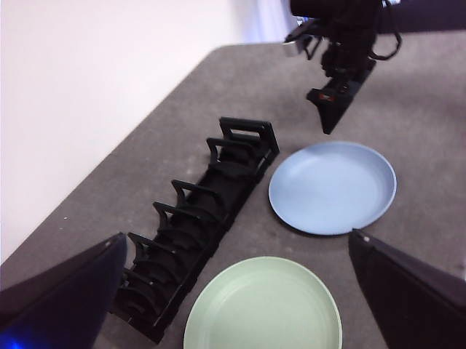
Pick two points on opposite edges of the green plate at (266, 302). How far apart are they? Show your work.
Actual span ~ 18.8 cm
Edges: (195, 302), (334, 302)
Span in the image = 334 - 195 = 139 px
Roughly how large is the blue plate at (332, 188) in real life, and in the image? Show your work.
Actual span ~ 19.9 cm
Edges: (269, 188), (395, 188)
Span in the image = 395 - 269 = 126 px
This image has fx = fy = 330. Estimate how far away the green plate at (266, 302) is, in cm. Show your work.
Distance from the camera = focal length * actual span / span in the image = 330 * 18.8 / 139 = 44.6 cm
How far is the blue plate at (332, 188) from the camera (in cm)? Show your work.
Distance from the camera = focal length * actual span / span in the image = 330 * 19.9 / 126 = 52.1 cm
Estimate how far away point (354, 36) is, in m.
0.48
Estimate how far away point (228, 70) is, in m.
0.98
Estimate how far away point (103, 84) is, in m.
0.81
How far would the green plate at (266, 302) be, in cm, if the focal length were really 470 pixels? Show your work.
Distance from the camera = focal length * actual span / span in the image = 470 * 18.8 / 139 = 63.6 cm
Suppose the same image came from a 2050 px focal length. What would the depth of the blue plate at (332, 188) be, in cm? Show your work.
Distance from the camera = focal length * actual span / span in the image = 2050 * 19.9 / 126 = 323.8 cm
